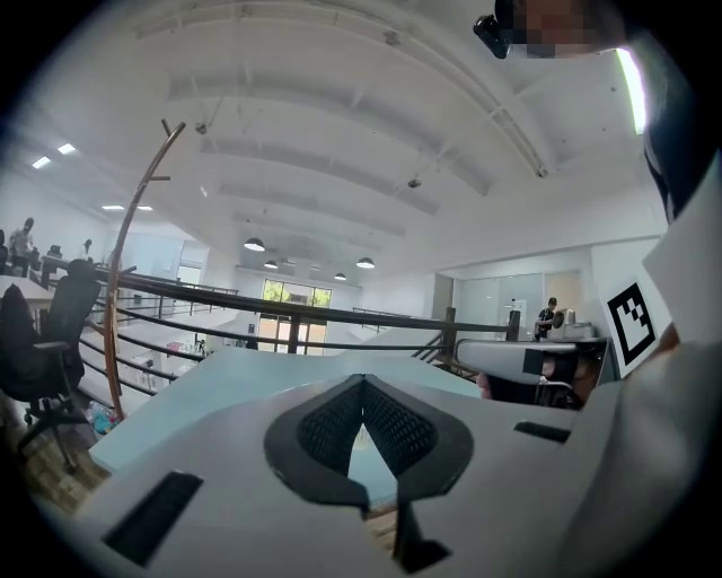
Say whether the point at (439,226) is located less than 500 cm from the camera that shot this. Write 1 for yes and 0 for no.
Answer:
1
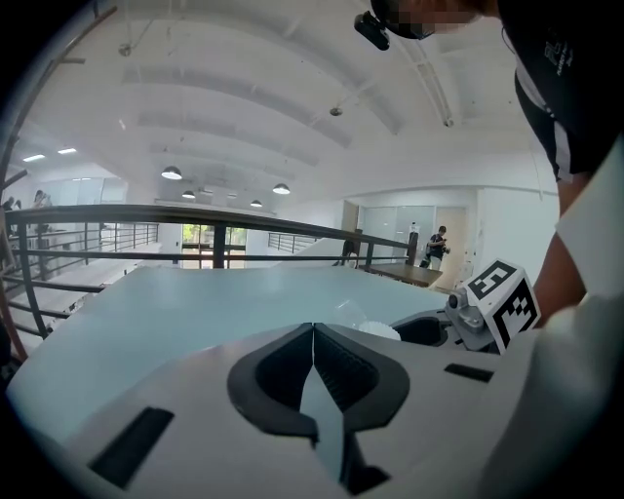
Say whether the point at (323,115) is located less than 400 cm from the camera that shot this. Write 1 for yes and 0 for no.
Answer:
1
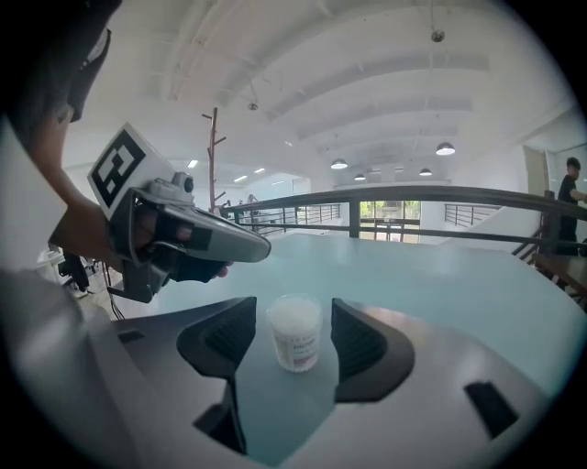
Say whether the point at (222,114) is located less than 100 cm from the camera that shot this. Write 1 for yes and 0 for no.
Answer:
0
